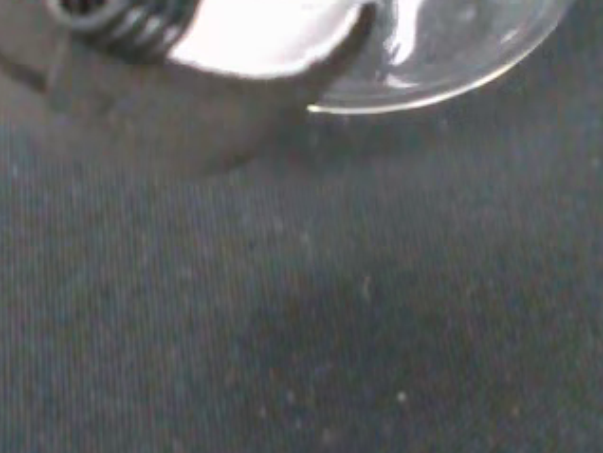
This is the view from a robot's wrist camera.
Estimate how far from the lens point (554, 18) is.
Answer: Approx. 15.5 cm.
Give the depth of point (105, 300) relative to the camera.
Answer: Approx. 13.7 cm.
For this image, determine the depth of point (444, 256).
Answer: Approx. 13.8 cm.
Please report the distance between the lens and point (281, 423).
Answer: Approx. 12.8 cm.
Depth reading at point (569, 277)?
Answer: Approx. 13.6 cm.
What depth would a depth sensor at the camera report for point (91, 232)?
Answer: Approx. 14.2 cm.
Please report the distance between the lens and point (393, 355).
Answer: Approx. 13.2 cm.
